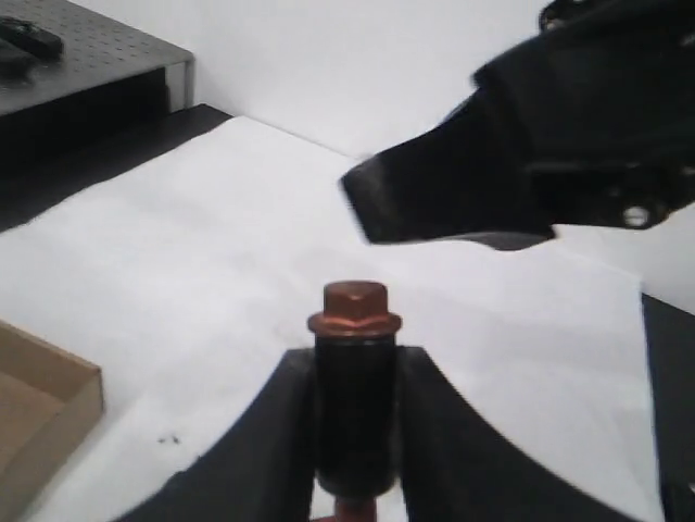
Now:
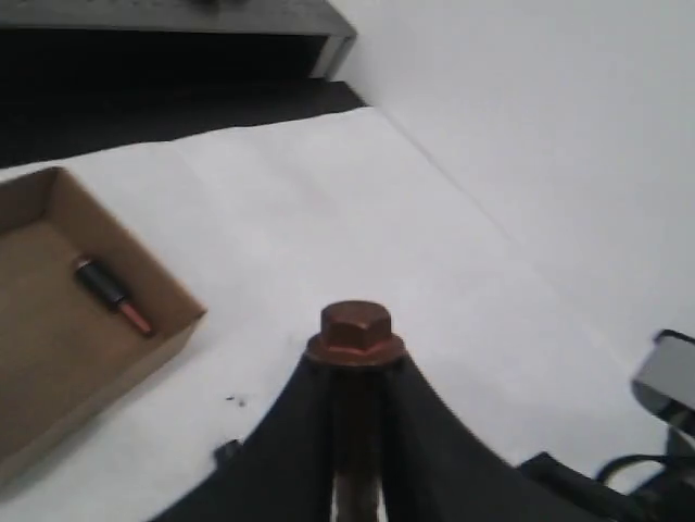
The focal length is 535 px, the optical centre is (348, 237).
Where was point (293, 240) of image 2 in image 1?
[189, 267]
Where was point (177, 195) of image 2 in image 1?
[50, 271]
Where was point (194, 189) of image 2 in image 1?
[68, 259]
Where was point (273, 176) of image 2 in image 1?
[150, 216]
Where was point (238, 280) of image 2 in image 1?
[139, 325]
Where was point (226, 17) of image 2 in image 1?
[47, 88]
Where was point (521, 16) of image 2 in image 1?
out of view
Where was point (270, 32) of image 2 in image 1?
[100, 84]
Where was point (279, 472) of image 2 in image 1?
on the gripper
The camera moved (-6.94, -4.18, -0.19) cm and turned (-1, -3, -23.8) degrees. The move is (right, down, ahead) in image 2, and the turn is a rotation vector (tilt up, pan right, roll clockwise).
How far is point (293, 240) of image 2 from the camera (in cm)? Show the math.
Same point in image 1: (189, 267)
Lens distortion: small
Without the rotation = (189, 267) rotated by (1, 3, 23.8) degrees = (222, 197)
Disparity in x = 222 - 293 = -71 px
Pixels from centre = 222 - 348 = -126 px
Depth = (focal length × move right - pixels from centre × move ahead) / disparity = (535 × (-6.94) - (-126) × (-0.19)) / (-71) = (-3712.9 - 23.94) / (-71) = -3736.84 / (-71) = 52.6 cm
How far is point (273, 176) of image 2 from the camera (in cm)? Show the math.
Same point in image 1: (150, 216)
Lens distortion: small
Without the rotation = (150, 216) rotated by (1, 3, 23.8) degrees = (207, 136)
Disparity in x = 207 - 273 = -66 px
Pixels from centre = 207 - 348 = -141 px
Depth = (focal length × move right - pixels from centre × move ahead) / disparity = (535 × (-6.94) - (-141) × (-0.19)) / (-66) = (-3712.9 - 26.79) / (-66) = -3739.69 / (-66) = 56.7 cm
